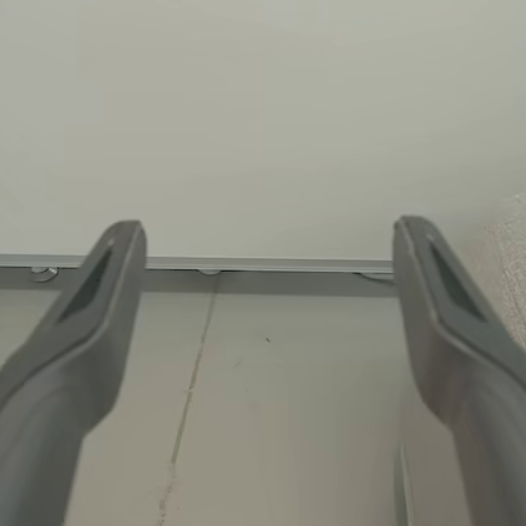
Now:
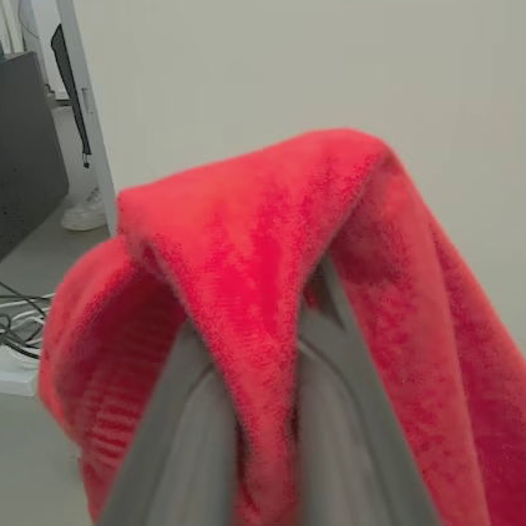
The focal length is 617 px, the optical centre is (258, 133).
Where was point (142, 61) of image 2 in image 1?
out of view
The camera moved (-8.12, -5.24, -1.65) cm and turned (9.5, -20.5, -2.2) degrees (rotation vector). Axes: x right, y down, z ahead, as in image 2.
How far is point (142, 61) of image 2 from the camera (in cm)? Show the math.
Same point in image 1: out of view, so can't triangulate
Depth by eye ≈ 74.0 cm
